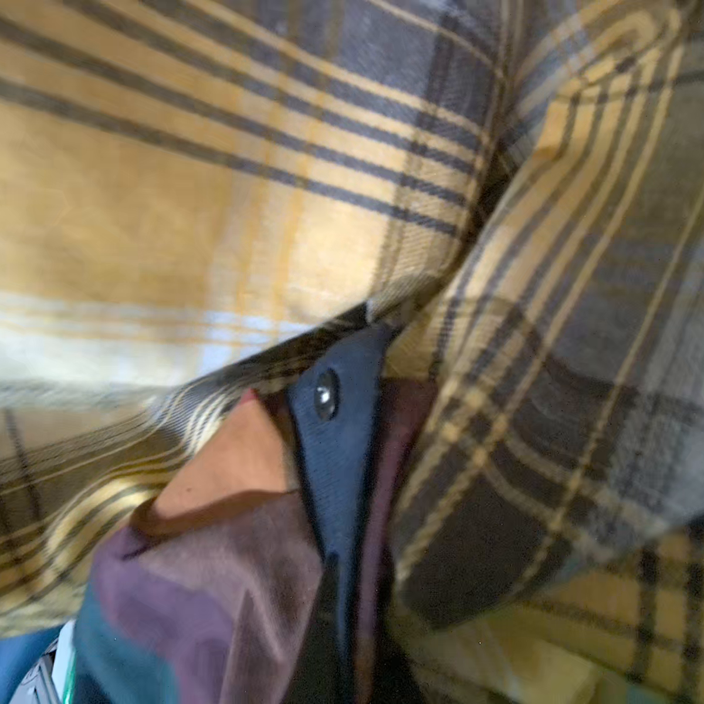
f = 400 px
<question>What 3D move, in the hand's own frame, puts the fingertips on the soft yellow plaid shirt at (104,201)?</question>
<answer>Left 0.049 metres, up 0.077 metres, forward 0.018 metres</answer>
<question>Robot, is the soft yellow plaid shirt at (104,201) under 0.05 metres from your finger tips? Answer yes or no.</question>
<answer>No</answer>
